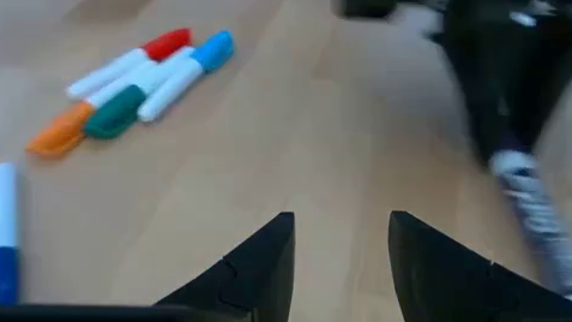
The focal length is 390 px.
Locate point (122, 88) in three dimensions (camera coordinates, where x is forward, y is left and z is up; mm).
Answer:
(223, 93, 41)

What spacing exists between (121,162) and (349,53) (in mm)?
168

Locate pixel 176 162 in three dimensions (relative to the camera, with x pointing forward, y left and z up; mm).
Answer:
(204, 57, -1)

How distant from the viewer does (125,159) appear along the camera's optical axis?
0.20 metres

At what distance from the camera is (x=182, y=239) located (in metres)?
0.18

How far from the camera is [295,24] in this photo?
293mm

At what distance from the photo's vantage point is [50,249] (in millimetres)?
170

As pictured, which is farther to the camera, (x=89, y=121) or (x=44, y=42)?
(x=44, y=42)

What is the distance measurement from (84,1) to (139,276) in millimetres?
230

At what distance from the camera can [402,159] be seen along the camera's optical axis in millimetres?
216

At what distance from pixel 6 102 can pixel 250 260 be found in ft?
0.72

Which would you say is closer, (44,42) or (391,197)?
(391,197)

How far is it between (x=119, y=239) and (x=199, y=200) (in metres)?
0.04

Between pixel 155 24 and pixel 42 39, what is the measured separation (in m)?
0.07

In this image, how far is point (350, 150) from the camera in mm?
217

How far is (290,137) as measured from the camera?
22.0 cm

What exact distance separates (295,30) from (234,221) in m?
0.17

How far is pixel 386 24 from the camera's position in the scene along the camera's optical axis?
0.30 metres

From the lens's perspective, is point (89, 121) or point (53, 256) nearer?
point (53, 256)

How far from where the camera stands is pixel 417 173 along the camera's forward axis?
0.21 meters

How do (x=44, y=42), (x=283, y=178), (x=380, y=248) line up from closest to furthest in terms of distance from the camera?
(x=380, y=248), (x=283, y=178), (x=44, y=42)

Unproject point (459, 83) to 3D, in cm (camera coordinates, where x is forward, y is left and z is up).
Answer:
(20.7, -9.4, 4.2)

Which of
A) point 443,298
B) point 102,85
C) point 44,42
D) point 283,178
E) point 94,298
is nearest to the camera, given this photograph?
point 443,298
